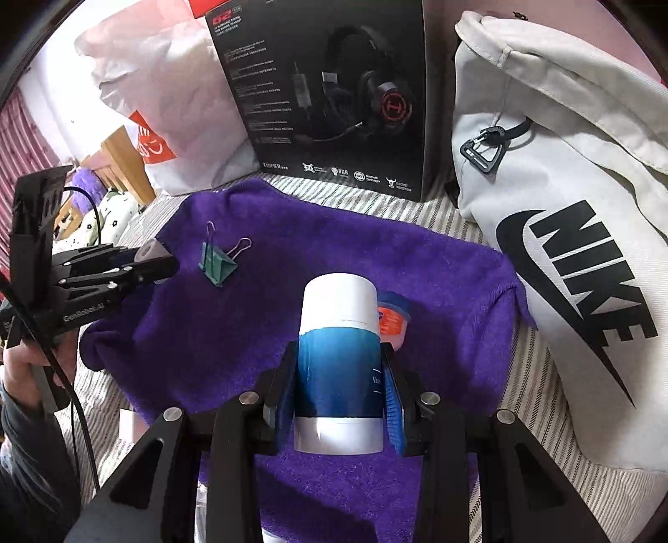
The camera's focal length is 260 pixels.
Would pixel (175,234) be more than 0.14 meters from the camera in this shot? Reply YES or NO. YES
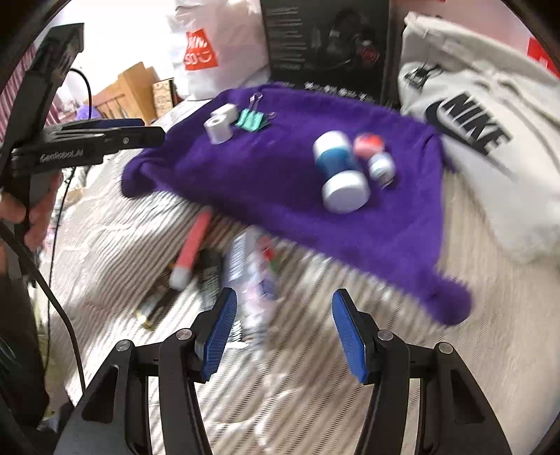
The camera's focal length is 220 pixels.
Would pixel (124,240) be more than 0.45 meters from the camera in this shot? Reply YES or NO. NO
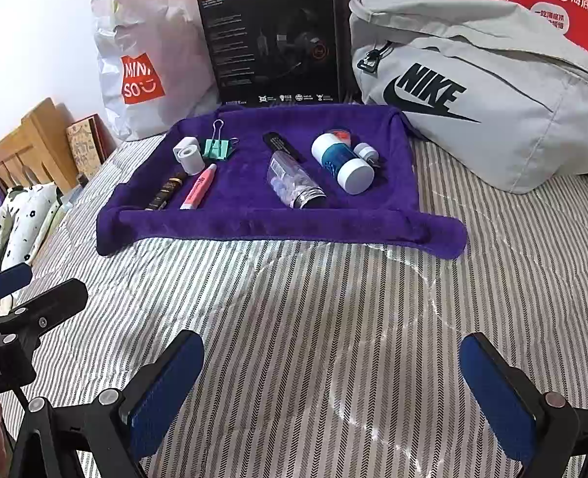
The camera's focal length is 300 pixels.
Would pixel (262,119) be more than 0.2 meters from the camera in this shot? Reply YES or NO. YES
